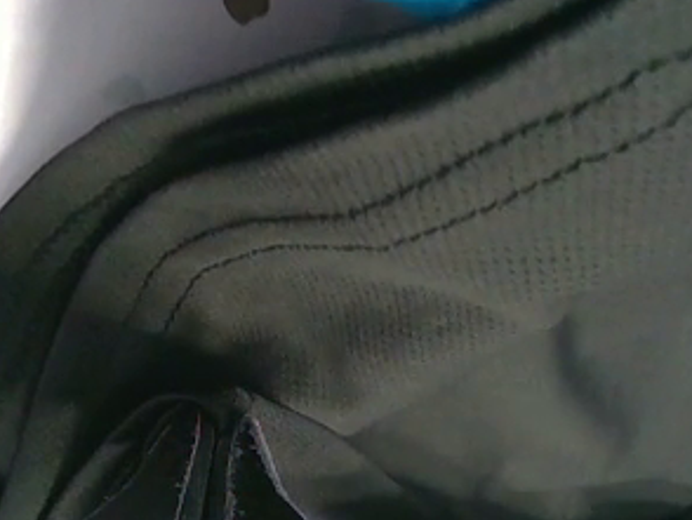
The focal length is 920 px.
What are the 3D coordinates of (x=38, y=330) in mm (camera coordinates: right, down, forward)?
(-48, 11, 140)

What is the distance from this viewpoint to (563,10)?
0.235 ft

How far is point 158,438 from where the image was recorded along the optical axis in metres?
0.124

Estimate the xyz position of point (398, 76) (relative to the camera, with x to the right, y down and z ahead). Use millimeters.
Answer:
(5, -16, 83)

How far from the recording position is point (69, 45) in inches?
4.73

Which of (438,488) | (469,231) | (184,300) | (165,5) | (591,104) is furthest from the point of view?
(438,488)

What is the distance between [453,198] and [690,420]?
17.9 centimetres

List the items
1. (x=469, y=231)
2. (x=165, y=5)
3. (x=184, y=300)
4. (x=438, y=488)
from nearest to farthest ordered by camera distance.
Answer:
(x=469, y=231) → (x=165, y=5) → (x=184, y=300) → (x=438, y=488)

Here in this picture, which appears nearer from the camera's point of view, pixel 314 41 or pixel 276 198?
pixel 276 198

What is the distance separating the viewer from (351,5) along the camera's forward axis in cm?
13.7

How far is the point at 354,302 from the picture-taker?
0.152 m

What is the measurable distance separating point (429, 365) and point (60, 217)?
7.1cm

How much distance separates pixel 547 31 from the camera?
72 mm

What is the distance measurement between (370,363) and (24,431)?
6.0 centimetres

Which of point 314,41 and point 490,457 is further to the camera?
point 490,457

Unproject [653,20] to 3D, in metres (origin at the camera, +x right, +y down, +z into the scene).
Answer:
(0.023, -0.018, 0.071)

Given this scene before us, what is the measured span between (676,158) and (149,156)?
65mm

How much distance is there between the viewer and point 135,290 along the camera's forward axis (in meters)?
0.140

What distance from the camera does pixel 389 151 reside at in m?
0.092

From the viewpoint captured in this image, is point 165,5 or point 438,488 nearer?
point 165,5

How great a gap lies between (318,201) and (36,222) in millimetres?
46

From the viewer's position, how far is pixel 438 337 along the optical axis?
15.9 cm
